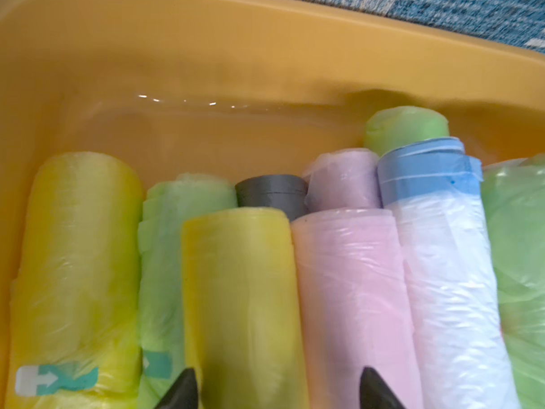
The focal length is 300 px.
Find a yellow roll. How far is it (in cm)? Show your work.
Position in the image: (246, 311)
Endpoints: (186, 334), (301, 331)
Size in pixels = √((301 - 186)² + (334 - 331)²) = 115 px
Physical size ≈ 3.9 cm
Distance = focal length × physical size / size in pixels = 300 × 3.9 / 115 = 10.2 cm
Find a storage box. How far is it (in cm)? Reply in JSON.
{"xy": [49, 40], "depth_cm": 13.1}
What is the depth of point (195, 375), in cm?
9.2
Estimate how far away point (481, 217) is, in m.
0.13
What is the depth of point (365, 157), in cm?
15.7
